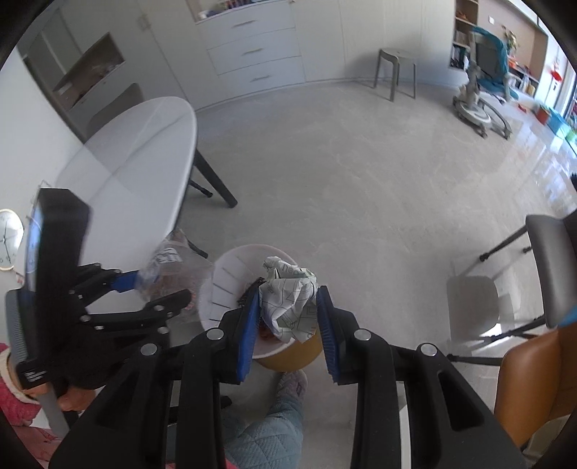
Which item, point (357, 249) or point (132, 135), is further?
point (357, 249)

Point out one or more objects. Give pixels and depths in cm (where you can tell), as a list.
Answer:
- crumpled paper ball [289,299]: 10.8 cm
- grey chair [548,274]

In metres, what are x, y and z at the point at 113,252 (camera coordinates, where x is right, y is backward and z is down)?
(-0.301, -0.296, 0.025)

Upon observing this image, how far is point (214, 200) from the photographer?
130.5 cm

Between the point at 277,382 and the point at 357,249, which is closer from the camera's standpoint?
the point at 277,382

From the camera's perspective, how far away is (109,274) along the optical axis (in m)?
0.160

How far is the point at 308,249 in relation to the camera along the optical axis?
1049 millimetres

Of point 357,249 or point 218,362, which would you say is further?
point 357,249

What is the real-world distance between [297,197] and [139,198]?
931mm

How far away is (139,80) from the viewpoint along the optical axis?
4.655 feet

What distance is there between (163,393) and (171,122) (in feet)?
1.908

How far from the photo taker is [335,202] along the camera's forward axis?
1.135 m

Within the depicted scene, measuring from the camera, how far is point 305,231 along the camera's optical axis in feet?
3.595

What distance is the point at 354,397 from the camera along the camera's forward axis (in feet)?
2.336

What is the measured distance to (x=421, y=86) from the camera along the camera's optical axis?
1581 millimetres

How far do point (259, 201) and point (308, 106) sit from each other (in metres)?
1.005

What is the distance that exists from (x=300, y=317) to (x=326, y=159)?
1.305 metres

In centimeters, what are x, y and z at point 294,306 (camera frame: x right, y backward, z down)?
(0.3, -11.1, 3.6)
